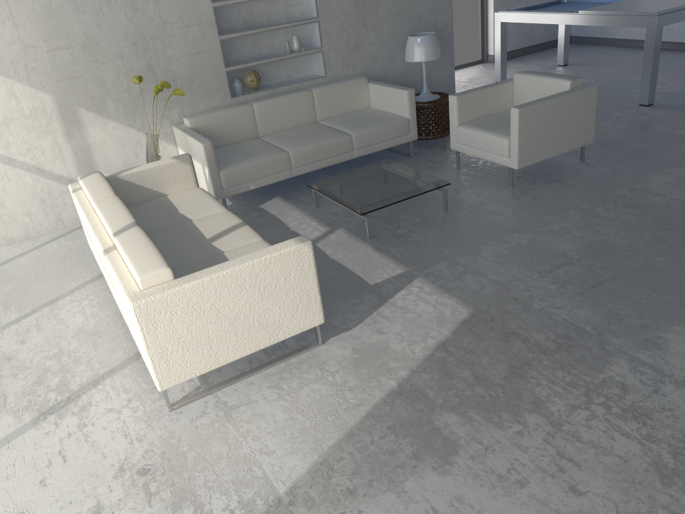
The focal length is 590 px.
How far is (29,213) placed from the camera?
4.60 meters

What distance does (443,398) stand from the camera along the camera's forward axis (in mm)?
2468

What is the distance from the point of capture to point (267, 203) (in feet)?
15.4

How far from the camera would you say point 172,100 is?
4.84 metres

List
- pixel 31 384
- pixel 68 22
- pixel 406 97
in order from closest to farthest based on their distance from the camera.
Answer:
pixel 31 384, pixel 68 22, pixel 406 97

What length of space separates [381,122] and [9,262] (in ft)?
10.0

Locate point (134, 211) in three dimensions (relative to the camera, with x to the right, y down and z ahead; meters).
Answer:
(-1.33, -0.29, 3.81)

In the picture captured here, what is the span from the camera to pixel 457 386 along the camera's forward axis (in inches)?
99.3

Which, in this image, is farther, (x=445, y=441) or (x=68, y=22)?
(x=68, y=22)

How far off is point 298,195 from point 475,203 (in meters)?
1.43

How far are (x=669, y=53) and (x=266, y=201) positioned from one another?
6020 mm

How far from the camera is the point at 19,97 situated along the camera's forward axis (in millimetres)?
4296

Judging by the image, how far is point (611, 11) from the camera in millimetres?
5730

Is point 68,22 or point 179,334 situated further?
point 68,22

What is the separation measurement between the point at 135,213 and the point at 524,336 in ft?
8.08

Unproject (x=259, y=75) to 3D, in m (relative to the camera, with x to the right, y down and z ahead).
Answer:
(-0.73, -1.59, 5.21)

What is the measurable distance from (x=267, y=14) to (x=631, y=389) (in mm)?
4278

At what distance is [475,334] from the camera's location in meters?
2.83

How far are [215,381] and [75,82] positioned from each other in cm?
289

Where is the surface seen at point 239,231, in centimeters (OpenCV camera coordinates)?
(-58, -14, 331)

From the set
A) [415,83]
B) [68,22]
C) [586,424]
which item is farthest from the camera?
[415,83]

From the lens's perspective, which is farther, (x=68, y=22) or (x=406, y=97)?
(x=406, y=97)

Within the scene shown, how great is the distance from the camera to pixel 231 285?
2477 millimetres
